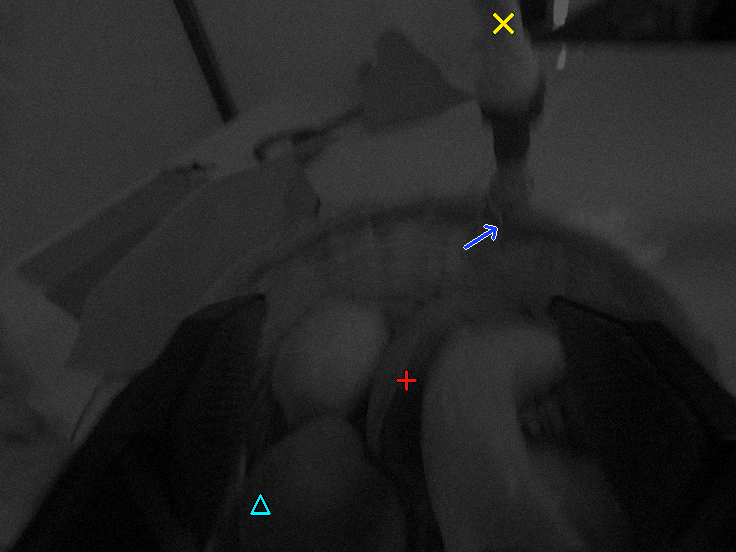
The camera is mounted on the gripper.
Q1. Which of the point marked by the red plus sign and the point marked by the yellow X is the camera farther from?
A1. point marked by the red plus sign

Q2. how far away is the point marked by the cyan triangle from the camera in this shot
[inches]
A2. 6.8

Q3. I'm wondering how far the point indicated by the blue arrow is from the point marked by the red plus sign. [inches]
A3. 3.5

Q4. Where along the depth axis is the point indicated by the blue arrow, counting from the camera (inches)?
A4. 9.0

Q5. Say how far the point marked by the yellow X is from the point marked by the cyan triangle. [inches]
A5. 7.7

